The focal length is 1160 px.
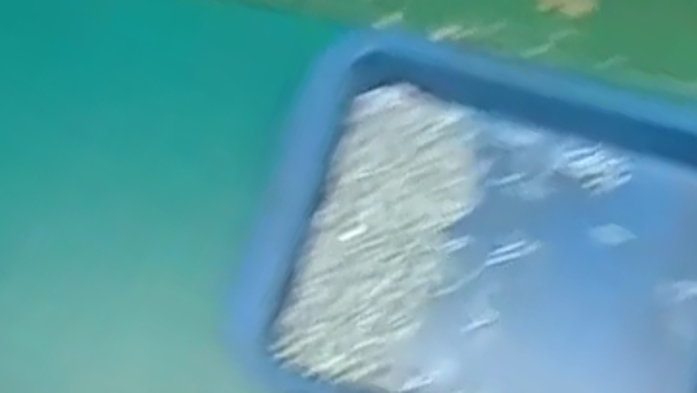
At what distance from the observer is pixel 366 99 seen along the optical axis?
0.37 meters

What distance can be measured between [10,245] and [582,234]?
1.539ft

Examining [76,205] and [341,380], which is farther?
[76,205]

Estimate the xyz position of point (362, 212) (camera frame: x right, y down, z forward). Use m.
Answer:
(0.005, 0.005, 0.364)

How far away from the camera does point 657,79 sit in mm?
381

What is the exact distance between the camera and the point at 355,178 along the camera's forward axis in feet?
1.21

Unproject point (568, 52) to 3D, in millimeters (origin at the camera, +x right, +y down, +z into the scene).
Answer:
(73, -48, 383)

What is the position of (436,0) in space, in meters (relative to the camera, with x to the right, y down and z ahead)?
(0.029, -0.065, 0.390)

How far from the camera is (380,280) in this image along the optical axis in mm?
360

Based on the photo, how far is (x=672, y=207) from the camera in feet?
1.19

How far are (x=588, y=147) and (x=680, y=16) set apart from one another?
0.06 meters

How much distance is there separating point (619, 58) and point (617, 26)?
1.2 centimetres

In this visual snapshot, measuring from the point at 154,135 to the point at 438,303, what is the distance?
0.41 m

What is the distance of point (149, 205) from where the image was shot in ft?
2.48

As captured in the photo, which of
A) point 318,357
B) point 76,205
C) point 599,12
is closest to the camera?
point 318,357

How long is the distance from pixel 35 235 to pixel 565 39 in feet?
1.49

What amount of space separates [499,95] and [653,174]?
0.183ft

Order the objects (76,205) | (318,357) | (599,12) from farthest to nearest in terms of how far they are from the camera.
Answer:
(76,205) → (599,12) → (318,357)

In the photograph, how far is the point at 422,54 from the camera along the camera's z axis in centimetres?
38.0

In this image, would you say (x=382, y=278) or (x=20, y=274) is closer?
(x=382, y=278)

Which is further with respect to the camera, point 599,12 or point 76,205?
point 76,205

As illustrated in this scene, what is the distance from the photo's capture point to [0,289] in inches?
29.45

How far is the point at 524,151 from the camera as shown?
37.3cm
